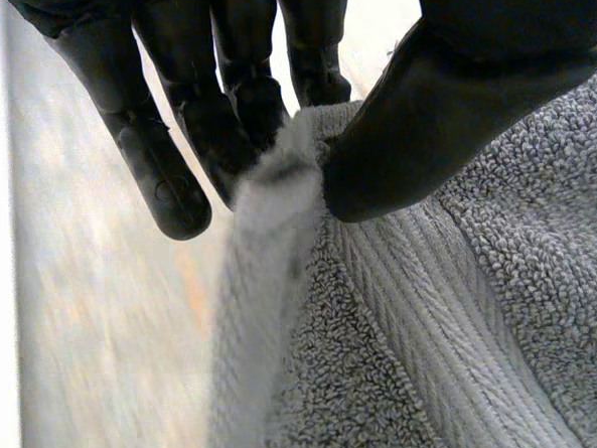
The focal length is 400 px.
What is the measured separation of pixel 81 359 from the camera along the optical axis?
46.3cm

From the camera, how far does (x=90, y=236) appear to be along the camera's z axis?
52.9 centimetres

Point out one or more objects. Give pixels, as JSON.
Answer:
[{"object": "towel", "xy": [429, 339]}]

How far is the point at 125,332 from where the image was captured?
1.559ft

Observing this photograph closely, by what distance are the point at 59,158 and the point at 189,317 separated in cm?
32.2

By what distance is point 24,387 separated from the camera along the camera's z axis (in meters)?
0.45

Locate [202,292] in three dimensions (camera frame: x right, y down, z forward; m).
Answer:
(-0.120, 0.086, 0.493)

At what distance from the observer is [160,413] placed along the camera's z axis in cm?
43.7

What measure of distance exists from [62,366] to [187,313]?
0.512 feet

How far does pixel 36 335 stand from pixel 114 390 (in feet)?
0.41

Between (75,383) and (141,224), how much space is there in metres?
0.21

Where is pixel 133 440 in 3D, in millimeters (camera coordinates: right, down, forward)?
(-182, 238, 427)

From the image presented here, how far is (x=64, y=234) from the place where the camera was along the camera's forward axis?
1.745 ft

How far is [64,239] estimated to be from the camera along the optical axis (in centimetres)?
52.8

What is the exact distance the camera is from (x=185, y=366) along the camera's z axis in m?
0.46
